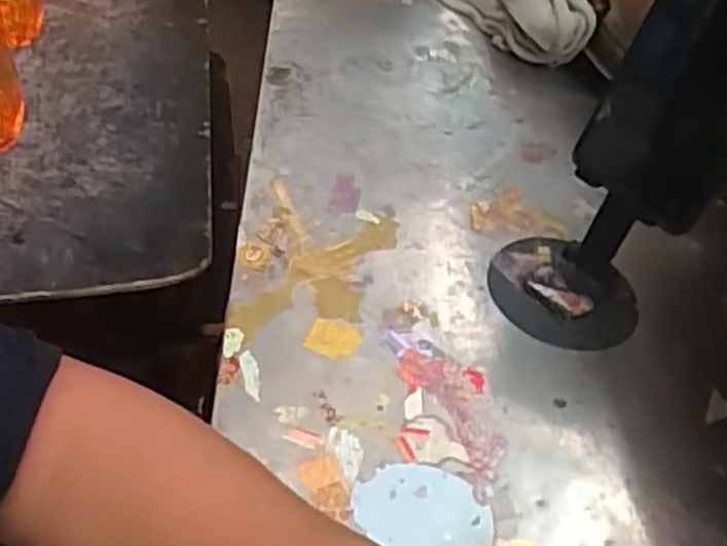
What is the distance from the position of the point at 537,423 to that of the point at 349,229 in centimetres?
17.2

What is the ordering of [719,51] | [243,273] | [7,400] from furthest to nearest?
[243,273], [719,51], [7,400]

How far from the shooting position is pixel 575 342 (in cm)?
48.4

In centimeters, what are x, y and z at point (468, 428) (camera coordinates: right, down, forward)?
(5.6, 8.4, 43.8)

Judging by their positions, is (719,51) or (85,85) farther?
(85,85)

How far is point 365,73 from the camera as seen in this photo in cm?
63.1

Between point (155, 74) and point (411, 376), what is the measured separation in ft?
1.439

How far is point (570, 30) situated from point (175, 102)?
34.9 centimetres

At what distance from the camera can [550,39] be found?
64.1cm

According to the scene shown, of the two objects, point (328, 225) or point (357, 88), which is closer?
point (328, 225)

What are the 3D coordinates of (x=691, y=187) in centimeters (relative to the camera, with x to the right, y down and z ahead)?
(17.1, -4.6, 42.6)

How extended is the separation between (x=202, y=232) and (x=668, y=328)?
34.2 centimetres

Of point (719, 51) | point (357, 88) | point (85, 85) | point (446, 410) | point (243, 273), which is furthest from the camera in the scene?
point (85, 85)

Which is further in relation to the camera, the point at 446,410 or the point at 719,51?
the point at 446,410

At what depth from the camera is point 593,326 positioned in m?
0.491

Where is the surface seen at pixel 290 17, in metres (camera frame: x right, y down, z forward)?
(-0.065, -0.224, 0.664)

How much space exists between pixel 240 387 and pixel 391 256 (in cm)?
13.9

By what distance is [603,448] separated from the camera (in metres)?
0.440

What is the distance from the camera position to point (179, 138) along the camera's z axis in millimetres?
680

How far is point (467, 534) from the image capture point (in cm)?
40.7

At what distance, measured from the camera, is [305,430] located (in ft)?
1.407

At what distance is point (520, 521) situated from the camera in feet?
1.351

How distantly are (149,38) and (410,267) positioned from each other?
43.1cm
